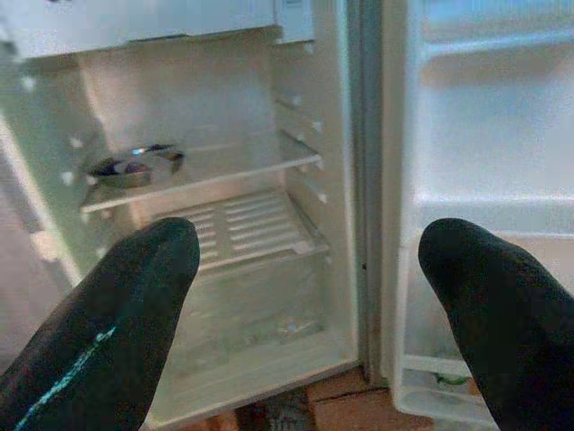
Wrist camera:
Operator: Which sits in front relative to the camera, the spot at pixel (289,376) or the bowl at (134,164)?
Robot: the bowl at (134,164)
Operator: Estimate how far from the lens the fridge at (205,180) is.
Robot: ~0.543 metres
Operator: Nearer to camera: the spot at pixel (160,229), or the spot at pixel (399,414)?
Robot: the spot at pixel (160,229)
